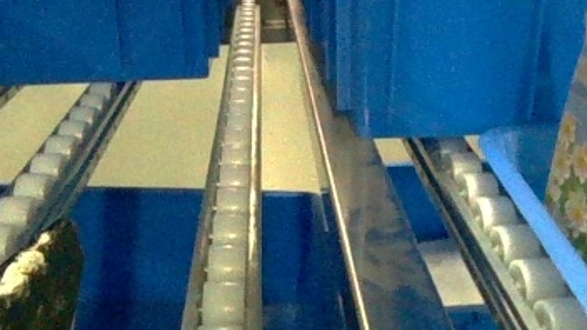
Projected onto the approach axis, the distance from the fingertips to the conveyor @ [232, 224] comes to 24.0 cm.
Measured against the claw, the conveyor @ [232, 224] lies left.
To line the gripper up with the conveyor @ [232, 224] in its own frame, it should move 5.4 cm to the left and 21.7 cm down.
